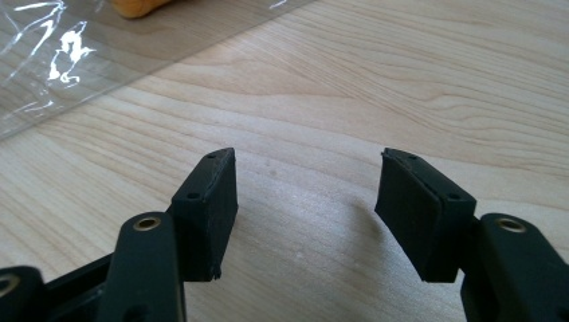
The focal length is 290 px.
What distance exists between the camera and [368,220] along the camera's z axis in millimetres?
112

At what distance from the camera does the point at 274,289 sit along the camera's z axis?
0.099 m

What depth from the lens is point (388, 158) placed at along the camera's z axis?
9.0 cm

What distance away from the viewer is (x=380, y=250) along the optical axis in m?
0.107

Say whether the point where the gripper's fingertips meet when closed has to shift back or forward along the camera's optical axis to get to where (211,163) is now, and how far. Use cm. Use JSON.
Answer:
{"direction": "back", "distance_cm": 2.6}

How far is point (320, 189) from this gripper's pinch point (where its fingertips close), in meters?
0.010

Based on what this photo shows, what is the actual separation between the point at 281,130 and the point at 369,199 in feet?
0.159

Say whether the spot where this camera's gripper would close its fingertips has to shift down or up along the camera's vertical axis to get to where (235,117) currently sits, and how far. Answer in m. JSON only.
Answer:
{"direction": "up", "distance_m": 0.027}

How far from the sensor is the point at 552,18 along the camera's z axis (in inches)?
7.11

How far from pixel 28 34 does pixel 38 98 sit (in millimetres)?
51

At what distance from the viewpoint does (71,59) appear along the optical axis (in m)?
0.150

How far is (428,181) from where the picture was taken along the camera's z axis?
0.075 metres

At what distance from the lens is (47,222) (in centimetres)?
10.8

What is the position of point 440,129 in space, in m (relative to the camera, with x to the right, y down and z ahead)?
(0.073, -0.015, 0.135)

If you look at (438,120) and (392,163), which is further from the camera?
(438,120)

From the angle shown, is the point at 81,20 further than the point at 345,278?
Yes

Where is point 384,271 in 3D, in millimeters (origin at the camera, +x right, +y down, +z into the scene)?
(36, 39, 103)

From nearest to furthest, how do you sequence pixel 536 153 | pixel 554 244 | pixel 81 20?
pixel 554 244 < pixel 536 153 < pixel 81 20

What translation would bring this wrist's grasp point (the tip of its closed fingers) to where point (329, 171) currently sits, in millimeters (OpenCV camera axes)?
(10, -2, 10)

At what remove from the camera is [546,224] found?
0.373 feet

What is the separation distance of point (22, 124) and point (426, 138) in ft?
0.597

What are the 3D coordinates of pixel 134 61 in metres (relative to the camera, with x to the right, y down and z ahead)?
(-0.078, -0.052, 0.151)

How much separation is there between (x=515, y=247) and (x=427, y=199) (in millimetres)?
20

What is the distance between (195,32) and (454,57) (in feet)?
0.475

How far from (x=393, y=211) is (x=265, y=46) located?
114 millimetres

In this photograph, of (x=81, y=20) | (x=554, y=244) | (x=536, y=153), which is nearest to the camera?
(x=554, y=244)

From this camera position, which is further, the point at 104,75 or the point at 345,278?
the point at 104,75
